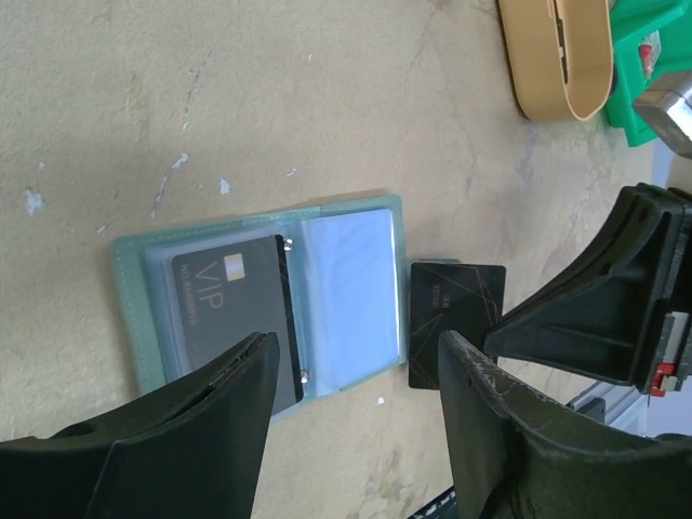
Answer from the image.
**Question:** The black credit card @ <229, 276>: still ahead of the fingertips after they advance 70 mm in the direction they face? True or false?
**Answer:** false

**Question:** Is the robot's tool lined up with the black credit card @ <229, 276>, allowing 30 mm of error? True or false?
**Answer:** false

